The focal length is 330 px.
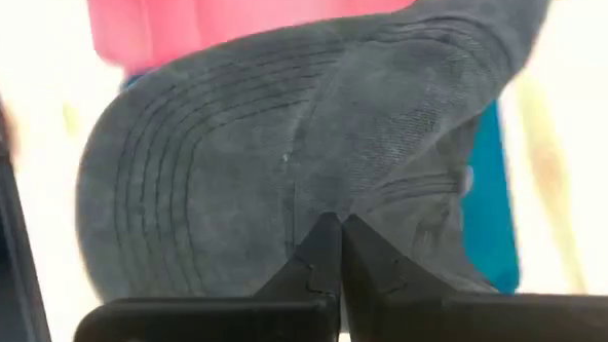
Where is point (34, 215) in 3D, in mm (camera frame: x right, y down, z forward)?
(-250, 41, 310)

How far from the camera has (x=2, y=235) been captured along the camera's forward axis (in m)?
0.311

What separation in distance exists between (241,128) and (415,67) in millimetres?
64

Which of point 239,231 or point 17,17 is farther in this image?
point 17,17

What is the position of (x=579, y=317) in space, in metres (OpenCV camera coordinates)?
(0.028, 0.015, 0.033)

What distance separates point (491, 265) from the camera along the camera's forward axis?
0.745 feet

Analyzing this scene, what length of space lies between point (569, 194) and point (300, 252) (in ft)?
1.028

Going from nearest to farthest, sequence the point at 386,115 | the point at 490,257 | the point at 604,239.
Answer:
the point at 386,115 → the point at 490,257 → the point at 604,239

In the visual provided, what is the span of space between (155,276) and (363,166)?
8.6cm

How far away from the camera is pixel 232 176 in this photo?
0.395 ft

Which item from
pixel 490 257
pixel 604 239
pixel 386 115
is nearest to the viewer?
pixel 386 115

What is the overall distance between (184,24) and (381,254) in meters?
0.291

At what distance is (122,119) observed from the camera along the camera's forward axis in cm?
12.2

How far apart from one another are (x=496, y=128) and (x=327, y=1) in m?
0.175

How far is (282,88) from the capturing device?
4.56 inches

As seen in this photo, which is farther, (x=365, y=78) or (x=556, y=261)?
(x=556, y=261)

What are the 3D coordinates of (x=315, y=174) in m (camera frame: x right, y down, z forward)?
(0.004, 0.001, 0.114)

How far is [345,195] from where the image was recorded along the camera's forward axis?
11.3 centimetres

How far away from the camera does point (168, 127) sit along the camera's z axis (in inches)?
4.76

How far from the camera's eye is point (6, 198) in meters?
0.308

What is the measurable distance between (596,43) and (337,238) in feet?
1.103

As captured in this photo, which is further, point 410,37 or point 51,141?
point 51,141

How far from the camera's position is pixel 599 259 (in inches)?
11.22
